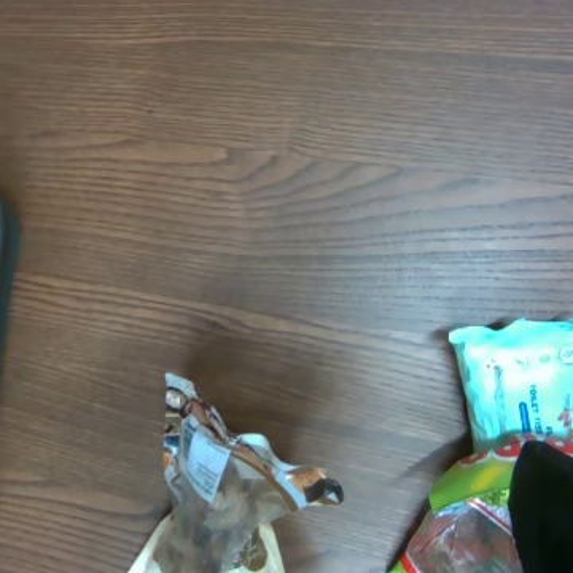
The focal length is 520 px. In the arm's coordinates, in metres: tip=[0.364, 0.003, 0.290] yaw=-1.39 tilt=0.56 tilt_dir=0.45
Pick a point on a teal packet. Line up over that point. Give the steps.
Teal packet: pixel (521, 358)
Going straight down, the gripper lands at: (294, 367)
Error right in the image ≈ 0.144 m
Error up in the image ≈ 0.011 m
Image right, in the arm's axes = (cos(yaw), sin(yaw)) = (cos(-1.39), sin(-1.39)) = (0.180, -0.984)
Image up, in the arm's axes = (-sin(yaw), cos(yaw)) = (0.984, 0.180)
Move = error right × image right + error up × image up = 0.144 × (0.180, -0.984) + 0.011 × (0.984, 0.180) = (0.037, -0.140) m
Goal = tip + move = (0.364, 0.003) + (0.037, -0.140) = (0.401, -0.137) m
Distance to move = √(0.037² + (-0.140)²) = 0.145 m
Lined up before moving (within 0.02 m)? 0.145 ≥ 0.02, so no
